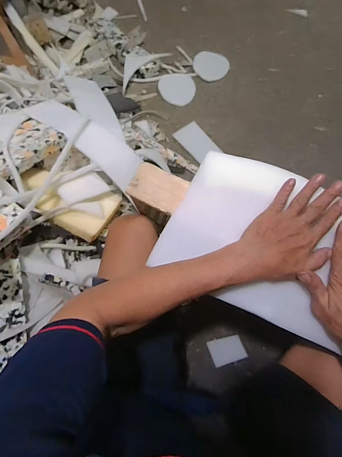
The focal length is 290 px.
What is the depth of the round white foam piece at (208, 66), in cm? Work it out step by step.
Endpoints: (192, 66), (230, 66)
True size ≈ 16.4 cm
Size in the image = 230 − 192 = 38 px
Distance = focal length × true size / size in the image = 290 × 16.4 / 38 = 125.2 cm
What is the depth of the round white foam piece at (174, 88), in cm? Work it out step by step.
Endpoints: (158, 90), (196, 90)
True size ≈ 15.8 cm
Size in the image = 196 − 158 = 38 px
Distance = focal length × true size / size in the image = 290 × 15.8 / 38 = 120.6 cm
